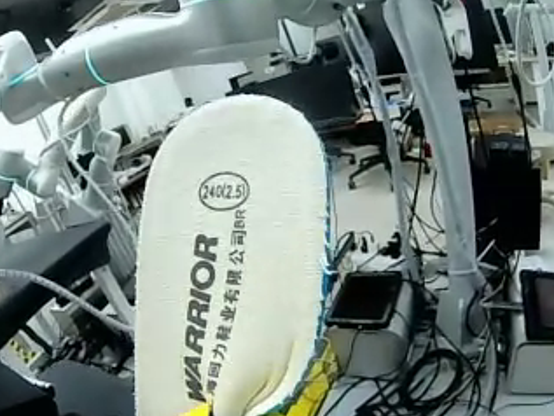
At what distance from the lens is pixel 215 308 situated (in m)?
0.110

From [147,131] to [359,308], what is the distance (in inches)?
216.55

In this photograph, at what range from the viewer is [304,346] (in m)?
0.099

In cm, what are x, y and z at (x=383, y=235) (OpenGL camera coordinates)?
(62.3, -14.2, -209.8)

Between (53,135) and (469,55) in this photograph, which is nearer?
(469,55)

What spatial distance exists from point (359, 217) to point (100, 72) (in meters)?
2.135

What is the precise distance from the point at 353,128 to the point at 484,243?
64.6 centimetres

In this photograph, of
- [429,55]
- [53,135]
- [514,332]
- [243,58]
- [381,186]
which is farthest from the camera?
[381,186]

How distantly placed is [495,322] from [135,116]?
5.730m

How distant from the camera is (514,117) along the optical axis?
11.851 feet

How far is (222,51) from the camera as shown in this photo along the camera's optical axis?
44.3cm

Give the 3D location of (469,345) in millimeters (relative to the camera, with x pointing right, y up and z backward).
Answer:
(618, -398, -994)

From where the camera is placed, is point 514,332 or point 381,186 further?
point 381,186

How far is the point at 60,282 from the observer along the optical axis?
42.55 inches

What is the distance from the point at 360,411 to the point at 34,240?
164.6 cm

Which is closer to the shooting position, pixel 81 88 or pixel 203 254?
pixel 203 254

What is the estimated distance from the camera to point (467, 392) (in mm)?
876

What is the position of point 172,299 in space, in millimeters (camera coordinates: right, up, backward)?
(-35, -30, -116)

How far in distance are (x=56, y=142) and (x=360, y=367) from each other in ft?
4.195

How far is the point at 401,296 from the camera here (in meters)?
1.054

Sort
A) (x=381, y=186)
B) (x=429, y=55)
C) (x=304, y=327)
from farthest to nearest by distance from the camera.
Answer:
(x=381, y=186) > (x=429, y=55) > (x=304, y=327)

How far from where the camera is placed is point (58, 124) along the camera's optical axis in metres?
1.146

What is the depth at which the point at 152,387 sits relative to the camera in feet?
0.365
